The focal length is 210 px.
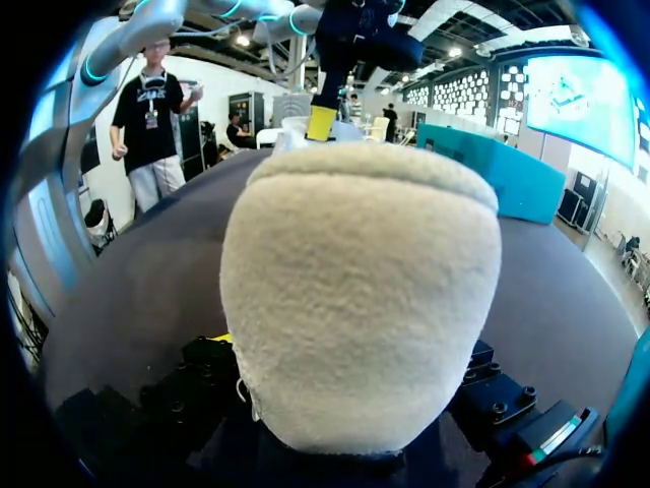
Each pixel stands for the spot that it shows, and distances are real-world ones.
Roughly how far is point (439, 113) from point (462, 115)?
759mm

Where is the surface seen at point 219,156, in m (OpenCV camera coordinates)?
(-2.019, -1.589, 2.964)

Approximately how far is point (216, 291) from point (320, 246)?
160 millimetres

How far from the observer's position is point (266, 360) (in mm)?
47

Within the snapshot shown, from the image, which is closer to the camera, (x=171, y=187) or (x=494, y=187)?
(x=494, y=187)

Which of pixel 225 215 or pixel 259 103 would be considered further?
pixel 259 103

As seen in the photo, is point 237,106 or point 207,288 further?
point 237,106

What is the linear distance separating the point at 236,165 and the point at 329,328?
2.101ft

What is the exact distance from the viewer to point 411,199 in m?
0.041

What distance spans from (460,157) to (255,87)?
559.3 centimetres

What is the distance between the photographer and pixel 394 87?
198.31 inches

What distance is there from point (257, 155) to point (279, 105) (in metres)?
2.562

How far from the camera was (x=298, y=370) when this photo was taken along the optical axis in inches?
1.72

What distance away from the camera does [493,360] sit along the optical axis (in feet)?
0.368

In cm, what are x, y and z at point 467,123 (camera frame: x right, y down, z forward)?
(374.8, -369.2, 461.2)

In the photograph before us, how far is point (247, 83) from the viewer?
3548 millimetres

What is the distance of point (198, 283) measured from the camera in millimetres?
165

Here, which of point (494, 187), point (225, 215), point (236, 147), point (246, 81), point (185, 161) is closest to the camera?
point (225, 215)

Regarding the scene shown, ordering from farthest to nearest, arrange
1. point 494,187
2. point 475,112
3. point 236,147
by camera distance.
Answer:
point 475,112 → point 236,147 → point 494,187

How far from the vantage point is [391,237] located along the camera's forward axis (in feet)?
0.133

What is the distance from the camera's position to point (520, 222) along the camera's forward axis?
32.6 centimetres

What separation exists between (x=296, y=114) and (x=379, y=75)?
444.7cm

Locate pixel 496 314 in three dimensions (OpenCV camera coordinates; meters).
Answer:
(0.141, 0.058, 0.148)
